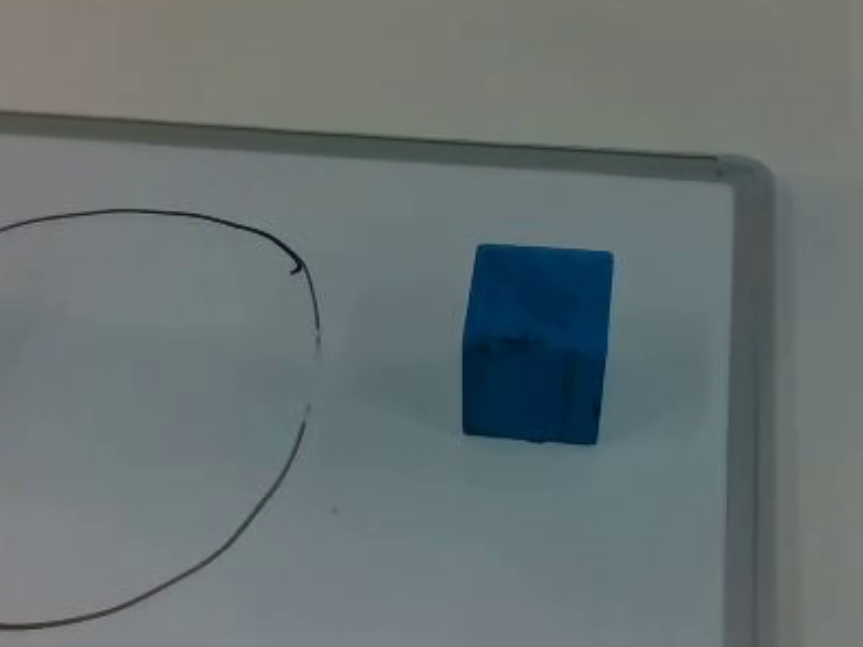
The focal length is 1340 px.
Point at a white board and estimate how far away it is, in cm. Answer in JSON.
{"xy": [84, 392], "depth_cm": 50.3}
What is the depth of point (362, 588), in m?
0.443
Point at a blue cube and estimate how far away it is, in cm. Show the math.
Position in the image: (540, 302)
Opposite edges: (528, 438), (542, 248)
Size in pixels = sqrt((542 - 528)^2 + (438 - 248)^2) = 191 px
Physical size: about 6.8 cm
Depth = focal length * physical size / size in pixels = 1340 * 6.8 / 191 = 47.7 cm
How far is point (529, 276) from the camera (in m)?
0.464
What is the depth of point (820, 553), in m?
0.451
